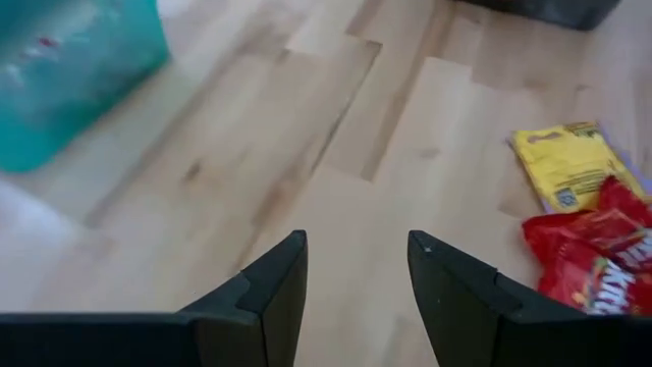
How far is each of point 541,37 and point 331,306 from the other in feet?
1.083

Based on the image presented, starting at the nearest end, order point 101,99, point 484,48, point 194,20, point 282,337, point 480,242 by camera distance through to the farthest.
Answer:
point 282,337, point 480,242, point 101,99, point 484,48, point 194,20

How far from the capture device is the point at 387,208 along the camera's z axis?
23.0cm

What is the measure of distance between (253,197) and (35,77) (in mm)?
168

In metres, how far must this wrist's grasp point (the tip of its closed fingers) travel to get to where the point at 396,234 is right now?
0.117

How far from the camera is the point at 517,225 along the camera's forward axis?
222mm

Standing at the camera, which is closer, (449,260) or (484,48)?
(449,260)

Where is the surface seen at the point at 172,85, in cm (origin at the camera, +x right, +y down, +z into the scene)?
(-14.2, -9.2, 29.9)

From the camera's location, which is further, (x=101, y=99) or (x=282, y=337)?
(x=101, y=99)

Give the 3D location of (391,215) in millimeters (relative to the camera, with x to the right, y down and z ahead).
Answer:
(43, 20, 228)

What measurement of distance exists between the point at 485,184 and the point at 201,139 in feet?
0.727

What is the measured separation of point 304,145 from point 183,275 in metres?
0.126

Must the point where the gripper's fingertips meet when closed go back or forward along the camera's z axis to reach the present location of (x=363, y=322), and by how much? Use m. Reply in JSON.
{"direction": "forward", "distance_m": 0.083}

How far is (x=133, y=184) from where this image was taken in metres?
0.245

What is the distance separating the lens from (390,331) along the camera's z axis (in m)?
0.189

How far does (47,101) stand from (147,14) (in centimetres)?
10.5

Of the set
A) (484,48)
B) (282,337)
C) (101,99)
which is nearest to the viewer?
(282,337)

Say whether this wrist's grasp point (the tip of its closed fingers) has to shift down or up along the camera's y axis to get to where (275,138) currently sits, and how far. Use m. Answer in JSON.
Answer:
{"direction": "up", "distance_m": 0.058}

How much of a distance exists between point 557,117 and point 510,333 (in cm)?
28.0

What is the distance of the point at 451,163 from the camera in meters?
0.249

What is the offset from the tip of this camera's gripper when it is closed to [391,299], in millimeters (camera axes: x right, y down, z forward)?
(28, 49, 89)

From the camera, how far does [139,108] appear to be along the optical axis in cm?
28.4

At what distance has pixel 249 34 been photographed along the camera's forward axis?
0.335 m

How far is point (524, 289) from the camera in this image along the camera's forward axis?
6.7 cm

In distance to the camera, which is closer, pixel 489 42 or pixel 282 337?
pixel 282 337

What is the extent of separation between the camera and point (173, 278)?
0.680 feet

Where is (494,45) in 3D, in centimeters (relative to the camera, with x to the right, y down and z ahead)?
(16.2, -13.8, 32.0)
